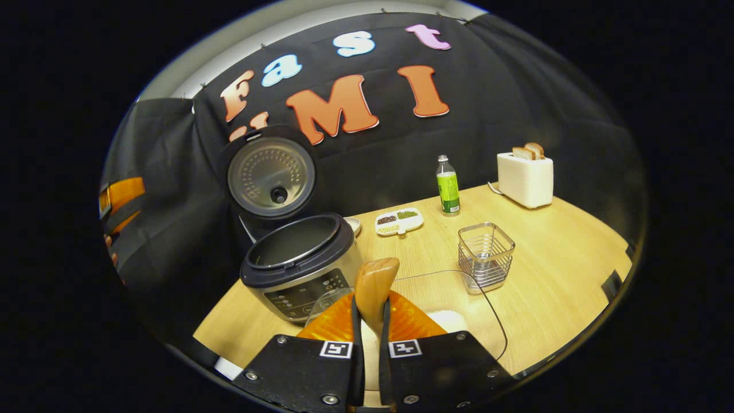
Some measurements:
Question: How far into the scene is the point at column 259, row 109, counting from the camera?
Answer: About 64.7cm.

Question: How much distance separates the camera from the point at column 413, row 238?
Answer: Roughly 51.4cm.

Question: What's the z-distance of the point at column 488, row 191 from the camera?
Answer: 65.9cm or so.

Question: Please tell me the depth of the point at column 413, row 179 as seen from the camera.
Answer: I'd estimate 77.5cm.

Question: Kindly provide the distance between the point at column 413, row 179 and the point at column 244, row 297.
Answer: Somewhere around 82.5cm.

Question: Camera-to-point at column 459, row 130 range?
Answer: The depth is 66.0cm.

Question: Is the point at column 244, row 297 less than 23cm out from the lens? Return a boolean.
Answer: False

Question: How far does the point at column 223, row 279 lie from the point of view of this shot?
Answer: Somewhere near 68.9cm.

